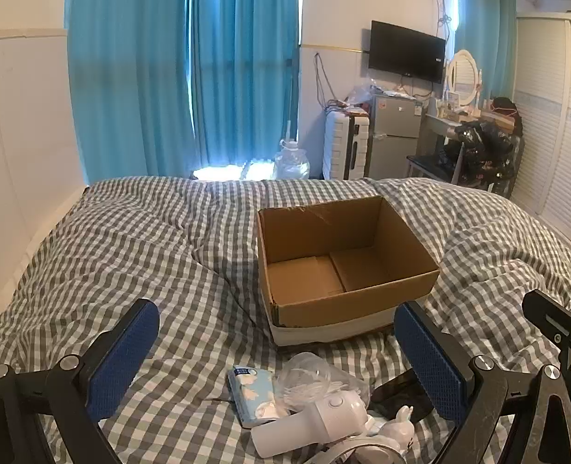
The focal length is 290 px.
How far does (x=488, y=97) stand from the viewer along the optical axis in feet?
6.715

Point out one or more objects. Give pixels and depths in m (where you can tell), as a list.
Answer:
- wardrobe (565, 126)
- water jug (290, 164)
- clear plastic bag (310, 382)
- suitcase (345, 146): 2.001 m
- small fridge (394, 135): 2.002 m
- blue patterned pack (253, 395): 0.246 m

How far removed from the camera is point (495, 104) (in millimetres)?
1999

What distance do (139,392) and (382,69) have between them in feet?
8.328

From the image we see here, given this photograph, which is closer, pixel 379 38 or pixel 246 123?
pixel 379 38

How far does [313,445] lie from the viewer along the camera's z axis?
23.1cm

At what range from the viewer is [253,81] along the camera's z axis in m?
2.156

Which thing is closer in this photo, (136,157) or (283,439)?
(283,439)

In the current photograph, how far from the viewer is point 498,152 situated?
3.994 ft

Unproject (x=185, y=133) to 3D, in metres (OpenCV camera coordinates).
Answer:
(-0.806, -0.791, 2.121)

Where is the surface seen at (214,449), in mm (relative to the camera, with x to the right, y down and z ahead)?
(-57, 181, 180)

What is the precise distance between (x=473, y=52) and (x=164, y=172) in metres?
2.858

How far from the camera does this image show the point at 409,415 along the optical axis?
0.230 m

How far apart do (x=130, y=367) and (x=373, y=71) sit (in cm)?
256.0

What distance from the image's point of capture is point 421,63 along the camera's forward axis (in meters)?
1.957

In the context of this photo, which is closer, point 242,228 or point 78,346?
point 78,346

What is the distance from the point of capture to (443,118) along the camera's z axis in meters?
2.028

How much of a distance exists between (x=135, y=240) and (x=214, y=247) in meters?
0.140
